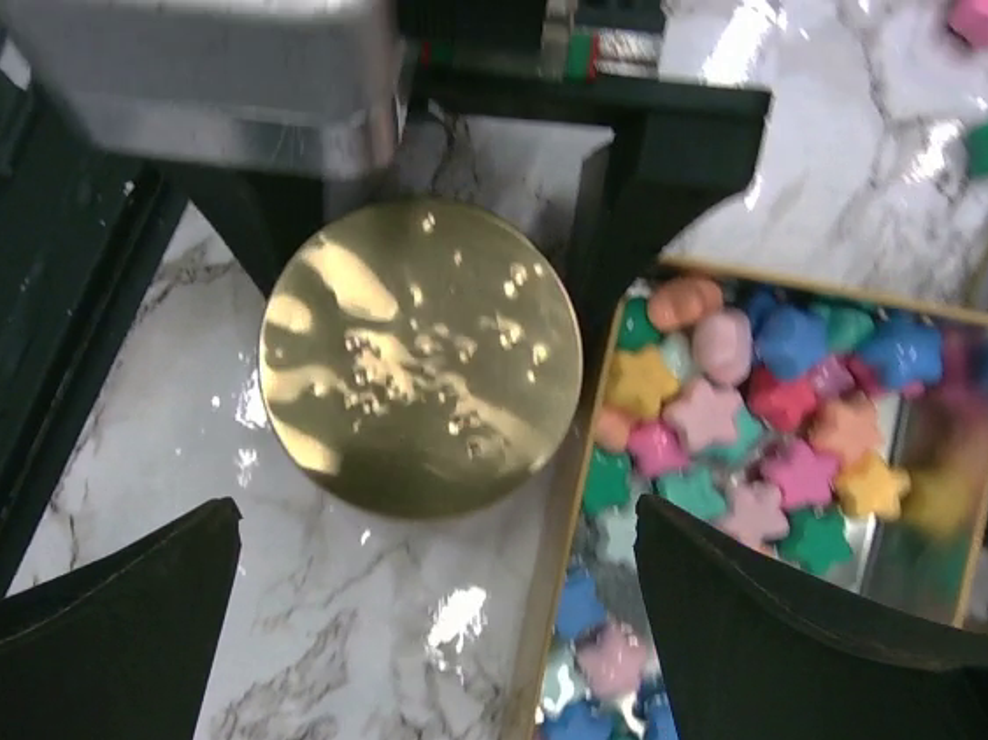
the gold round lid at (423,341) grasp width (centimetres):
8.0
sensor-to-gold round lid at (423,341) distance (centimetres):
17.0
